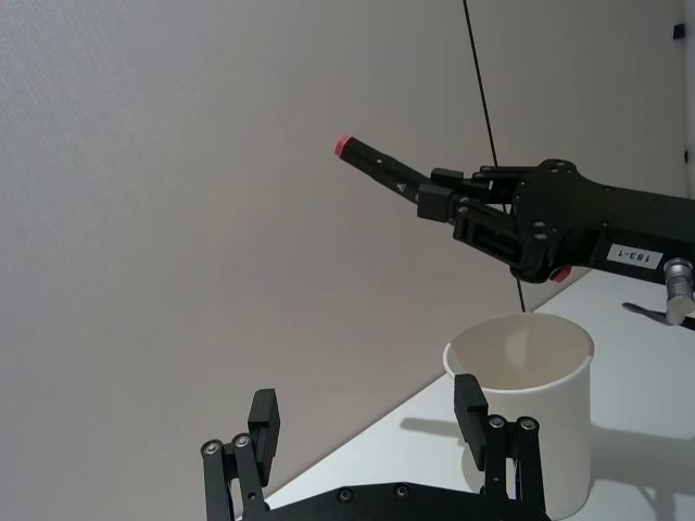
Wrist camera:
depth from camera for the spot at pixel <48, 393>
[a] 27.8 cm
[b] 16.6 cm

a

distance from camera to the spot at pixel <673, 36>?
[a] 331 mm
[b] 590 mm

b

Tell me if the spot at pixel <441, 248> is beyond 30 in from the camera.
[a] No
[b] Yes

a

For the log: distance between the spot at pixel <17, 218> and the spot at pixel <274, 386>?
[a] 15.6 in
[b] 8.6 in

b

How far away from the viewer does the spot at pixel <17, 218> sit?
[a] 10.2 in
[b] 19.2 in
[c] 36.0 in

a

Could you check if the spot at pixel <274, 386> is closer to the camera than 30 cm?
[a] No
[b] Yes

a

